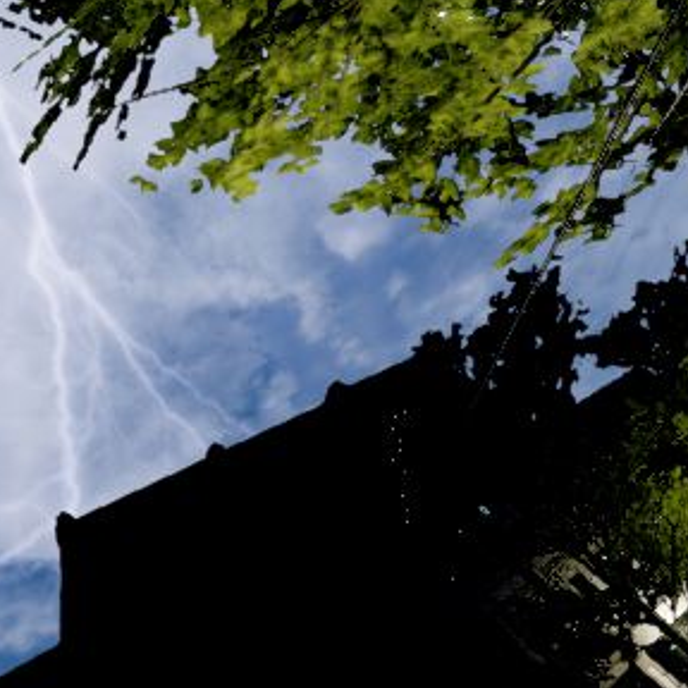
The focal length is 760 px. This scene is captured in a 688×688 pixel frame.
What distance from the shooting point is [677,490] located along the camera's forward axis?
18.3m

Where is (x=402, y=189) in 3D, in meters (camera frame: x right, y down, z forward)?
(0.32, -0.94, 5.31)

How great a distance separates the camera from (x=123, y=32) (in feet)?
14.2

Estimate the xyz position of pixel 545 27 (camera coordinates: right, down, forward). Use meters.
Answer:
(0.88, -1.42, 4.07)

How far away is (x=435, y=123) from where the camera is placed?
15.1ft

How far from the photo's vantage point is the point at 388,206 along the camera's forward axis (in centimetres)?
570

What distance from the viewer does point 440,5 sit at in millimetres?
3860

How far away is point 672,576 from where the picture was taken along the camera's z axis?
17.6 meters

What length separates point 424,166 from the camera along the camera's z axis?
512 cm

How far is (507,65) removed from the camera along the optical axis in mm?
4272

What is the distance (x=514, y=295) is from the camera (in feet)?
56.3
